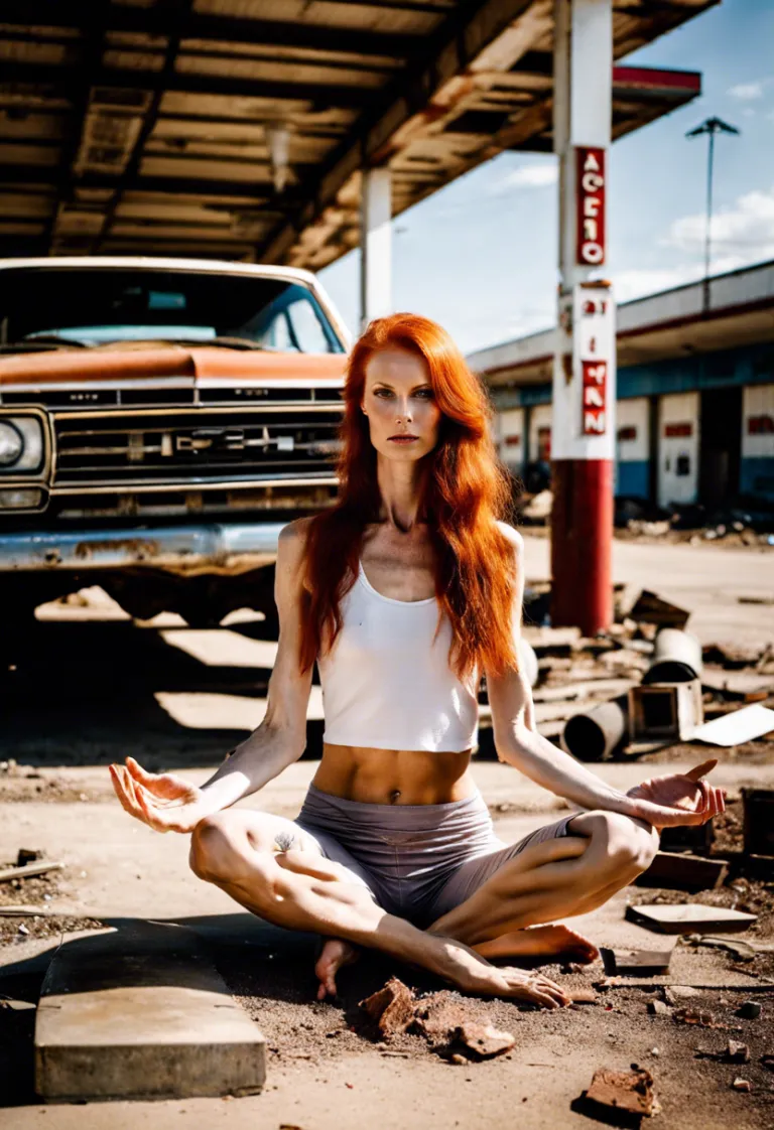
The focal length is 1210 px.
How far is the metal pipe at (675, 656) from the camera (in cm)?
622.3
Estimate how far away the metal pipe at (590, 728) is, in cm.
542.6
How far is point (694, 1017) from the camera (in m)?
2.71
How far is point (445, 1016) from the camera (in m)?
2.60
